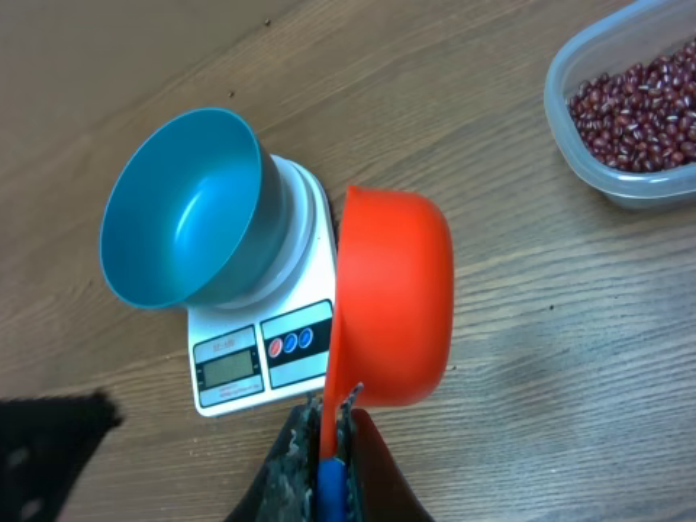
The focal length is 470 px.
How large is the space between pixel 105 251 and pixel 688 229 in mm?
418

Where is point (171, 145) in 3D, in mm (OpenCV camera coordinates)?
(-151, -99, 399)

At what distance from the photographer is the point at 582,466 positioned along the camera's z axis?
275mm

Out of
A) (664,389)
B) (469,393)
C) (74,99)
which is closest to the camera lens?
(664,389)

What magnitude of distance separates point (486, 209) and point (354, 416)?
0.294 m

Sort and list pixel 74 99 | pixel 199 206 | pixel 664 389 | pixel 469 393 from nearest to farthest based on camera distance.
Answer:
pixel 664 389
pixel 469 393
pixel 199 206
pixel 74 99

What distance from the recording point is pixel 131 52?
0.569 metres

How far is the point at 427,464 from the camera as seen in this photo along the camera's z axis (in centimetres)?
31.4

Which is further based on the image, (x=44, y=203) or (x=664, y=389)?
(x=44, y=203)

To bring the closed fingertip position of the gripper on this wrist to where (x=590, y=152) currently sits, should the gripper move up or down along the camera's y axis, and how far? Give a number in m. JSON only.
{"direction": "up", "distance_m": 0.100}

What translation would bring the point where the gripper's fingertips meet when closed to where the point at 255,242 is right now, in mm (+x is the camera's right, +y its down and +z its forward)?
(-62, -47, 231)

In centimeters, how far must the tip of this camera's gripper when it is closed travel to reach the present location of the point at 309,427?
1.6

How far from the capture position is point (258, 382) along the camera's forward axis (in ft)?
1.233

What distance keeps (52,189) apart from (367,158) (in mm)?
498

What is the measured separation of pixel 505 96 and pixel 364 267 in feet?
1.061

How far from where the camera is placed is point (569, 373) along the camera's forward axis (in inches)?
11.54

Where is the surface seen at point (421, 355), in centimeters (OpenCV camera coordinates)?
(1.7, 2.1, 10.7)

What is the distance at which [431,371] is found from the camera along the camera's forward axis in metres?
0.109

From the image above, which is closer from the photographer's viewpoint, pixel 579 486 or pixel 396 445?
pixel 579 486

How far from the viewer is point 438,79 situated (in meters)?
0.412

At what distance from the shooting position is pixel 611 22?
276mm

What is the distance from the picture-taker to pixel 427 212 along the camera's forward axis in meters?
0.118

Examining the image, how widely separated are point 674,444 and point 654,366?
4.2 cm

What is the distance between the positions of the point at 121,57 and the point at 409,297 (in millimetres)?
611

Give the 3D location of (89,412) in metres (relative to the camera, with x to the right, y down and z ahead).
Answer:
(-0.121, 0.071, 0.217)

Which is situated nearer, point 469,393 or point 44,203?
point 469,393

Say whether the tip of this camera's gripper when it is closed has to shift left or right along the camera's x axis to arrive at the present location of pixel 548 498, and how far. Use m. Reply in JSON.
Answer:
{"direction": "right", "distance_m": 0.119}
